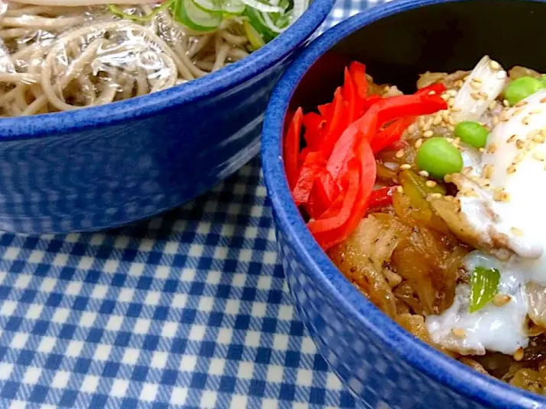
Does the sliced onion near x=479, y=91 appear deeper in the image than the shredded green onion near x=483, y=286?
Yes.
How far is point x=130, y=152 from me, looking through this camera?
21.0 centimetres.
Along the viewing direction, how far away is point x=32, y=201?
21.7 centimetres.
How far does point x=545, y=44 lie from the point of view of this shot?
24.9 centimetres.
